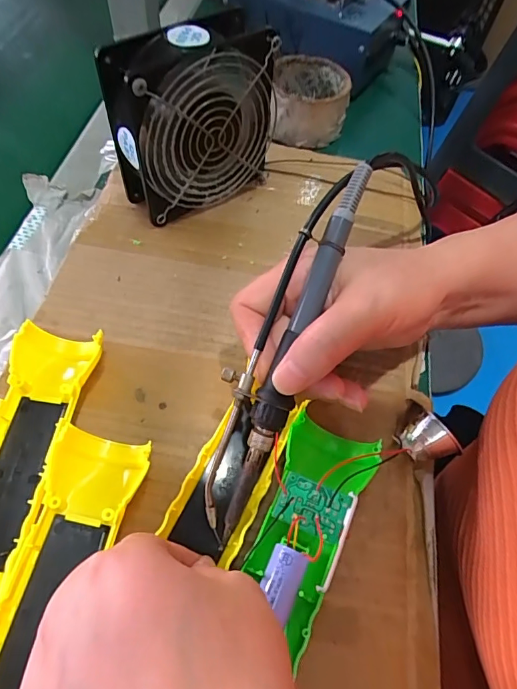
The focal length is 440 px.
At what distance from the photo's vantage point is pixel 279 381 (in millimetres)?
218

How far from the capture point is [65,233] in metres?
0.36

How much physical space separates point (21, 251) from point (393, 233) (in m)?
0.31

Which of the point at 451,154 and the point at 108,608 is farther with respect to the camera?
the point at 451,154

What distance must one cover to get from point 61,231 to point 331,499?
0.30m

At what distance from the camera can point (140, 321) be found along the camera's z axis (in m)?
0.31

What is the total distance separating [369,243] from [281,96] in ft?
0.55

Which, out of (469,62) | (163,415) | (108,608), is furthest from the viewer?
(469,62)

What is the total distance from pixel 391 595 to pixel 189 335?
202mm

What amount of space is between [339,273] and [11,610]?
23.5cm

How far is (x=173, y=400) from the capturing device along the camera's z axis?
0.28 m

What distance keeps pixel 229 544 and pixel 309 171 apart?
335 mm

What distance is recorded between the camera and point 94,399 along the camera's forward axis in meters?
0.28

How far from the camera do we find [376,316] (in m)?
0.22

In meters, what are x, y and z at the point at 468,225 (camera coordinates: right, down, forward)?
(0.584, -0.332, 1.223)

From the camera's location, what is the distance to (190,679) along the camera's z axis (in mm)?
118

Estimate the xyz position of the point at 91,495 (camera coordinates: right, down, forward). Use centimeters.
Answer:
(-9.3, 8.4, 23.9)

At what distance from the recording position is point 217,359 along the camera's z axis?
0.996 feet

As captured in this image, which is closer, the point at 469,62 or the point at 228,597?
the point at 228,597

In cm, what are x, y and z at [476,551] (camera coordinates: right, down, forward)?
(11.9, 11.3, 23.7)

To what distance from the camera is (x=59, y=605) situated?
0.468 ft

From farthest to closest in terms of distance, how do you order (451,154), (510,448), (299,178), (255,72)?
(451,154) > (299,178) > (255,72) > (510,448)

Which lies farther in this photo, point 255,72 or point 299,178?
point 299,178
